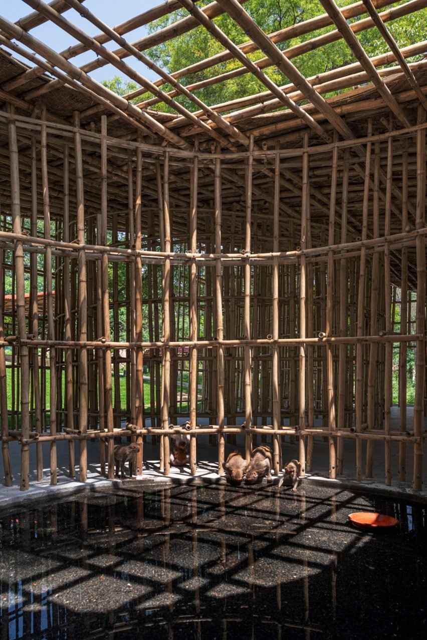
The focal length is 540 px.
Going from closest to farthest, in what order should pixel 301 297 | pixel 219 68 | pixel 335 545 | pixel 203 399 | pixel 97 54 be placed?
pixel 335 545, pixel 97 54, pixel 301 297, pixel 203 399, pixel 219 68

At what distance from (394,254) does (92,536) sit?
9.47m

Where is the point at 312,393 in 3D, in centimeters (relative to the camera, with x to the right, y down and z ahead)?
(125, 93, 682)

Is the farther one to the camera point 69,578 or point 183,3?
point 183,3

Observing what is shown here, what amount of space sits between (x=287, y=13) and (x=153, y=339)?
37.4 ft

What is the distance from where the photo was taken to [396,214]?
8812 millimetres

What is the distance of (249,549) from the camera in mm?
4004

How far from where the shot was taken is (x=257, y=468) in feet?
19.8

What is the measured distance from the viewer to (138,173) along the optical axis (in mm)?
6375

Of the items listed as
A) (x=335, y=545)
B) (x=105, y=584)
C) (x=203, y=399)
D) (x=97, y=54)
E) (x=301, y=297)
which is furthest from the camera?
(x=203, y=399)

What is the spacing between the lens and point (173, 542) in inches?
163

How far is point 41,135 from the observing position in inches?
223

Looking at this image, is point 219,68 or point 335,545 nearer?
point 335,545

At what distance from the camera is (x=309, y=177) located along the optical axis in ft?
24.2

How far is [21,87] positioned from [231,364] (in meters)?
4.79

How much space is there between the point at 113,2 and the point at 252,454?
8266 mm

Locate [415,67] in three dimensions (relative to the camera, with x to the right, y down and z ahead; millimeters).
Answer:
(1905, -2387, 5094)

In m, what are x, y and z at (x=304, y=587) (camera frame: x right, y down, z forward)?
(0.56, 1.65, 3.34)

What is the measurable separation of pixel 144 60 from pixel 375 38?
425 inches

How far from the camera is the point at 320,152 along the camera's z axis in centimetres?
676

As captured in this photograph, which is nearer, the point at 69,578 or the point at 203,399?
the point at 69,578

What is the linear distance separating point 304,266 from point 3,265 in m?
4.93

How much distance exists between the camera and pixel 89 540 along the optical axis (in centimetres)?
418
